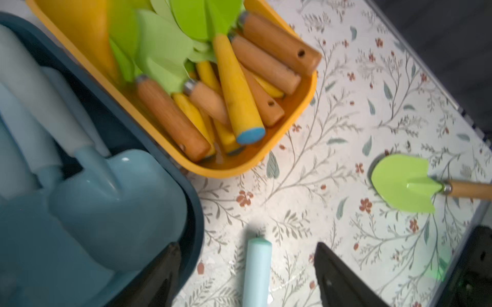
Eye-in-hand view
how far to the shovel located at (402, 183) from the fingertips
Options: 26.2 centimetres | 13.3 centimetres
26.2 centimetres
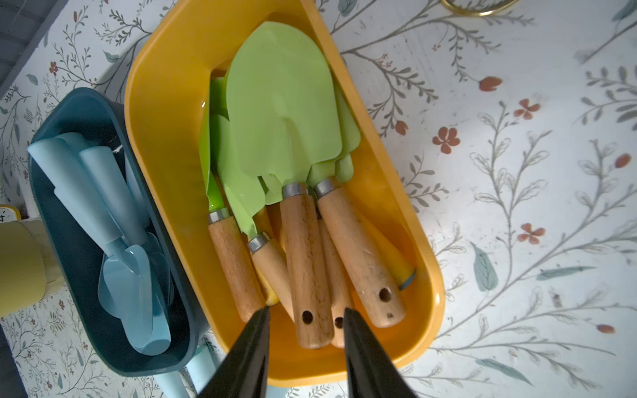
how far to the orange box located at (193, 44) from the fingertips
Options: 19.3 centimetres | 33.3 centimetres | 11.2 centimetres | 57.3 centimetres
19.3 centimetres
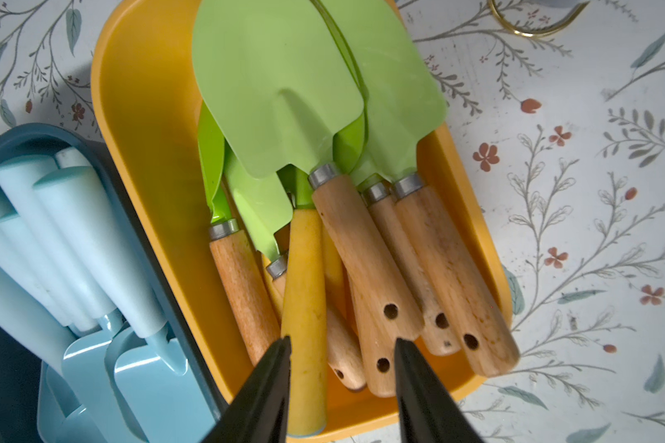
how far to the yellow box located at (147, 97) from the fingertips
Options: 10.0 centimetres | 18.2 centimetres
18.2 centimetres
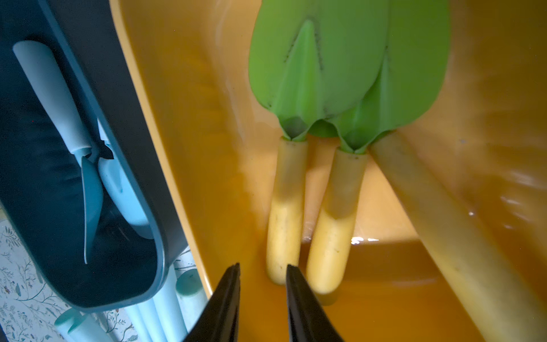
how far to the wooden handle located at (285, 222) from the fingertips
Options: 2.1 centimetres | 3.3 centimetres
3.3 centimetres
